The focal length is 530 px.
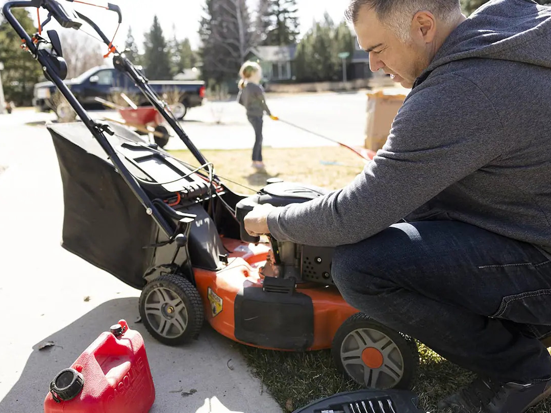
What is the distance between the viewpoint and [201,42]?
44.5 meters

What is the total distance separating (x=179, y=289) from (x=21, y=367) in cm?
74

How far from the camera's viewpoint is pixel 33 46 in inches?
95.8

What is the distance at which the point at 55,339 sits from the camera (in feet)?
8.06

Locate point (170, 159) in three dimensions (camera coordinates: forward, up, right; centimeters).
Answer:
(281, 25, -56)

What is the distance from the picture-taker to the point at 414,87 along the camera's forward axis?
1.57 metres

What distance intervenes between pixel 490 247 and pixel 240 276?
106 cm

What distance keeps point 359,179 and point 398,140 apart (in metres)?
0.17

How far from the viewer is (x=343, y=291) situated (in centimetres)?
169

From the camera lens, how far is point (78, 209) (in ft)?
8.60

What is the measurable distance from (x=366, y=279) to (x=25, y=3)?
2.11 metres

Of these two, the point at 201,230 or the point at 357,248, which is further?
the point at 201,230

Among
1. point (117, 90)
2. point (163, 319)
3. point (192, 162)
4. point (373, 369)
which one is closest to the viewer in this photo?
point (373, 369)

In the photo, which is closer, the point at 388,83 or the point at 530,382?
the point at 530,382

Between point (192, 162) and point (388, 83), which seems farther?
point (388, 83)

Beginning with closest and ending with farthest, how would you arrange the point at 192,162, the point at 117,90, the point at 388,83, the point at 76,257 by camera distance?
the point at 76,257 < the point at 192,162 < the point at 117,90 < the point at 388,83

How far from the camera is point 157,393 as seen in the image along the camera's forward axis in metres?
2.01

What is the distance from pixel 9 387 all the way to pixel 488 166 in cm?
194

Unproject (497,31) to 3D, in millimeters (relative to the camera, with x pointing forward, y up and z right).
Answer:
(1403, 467, 592)

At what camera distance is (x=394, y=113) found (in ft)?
24.6

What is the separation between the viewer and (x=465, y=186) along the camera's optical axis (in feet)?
5.06

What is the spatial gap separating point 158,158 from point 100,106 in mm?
14746

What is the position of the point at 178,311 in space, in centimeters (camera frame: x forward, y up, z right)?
(227, -46, -42)
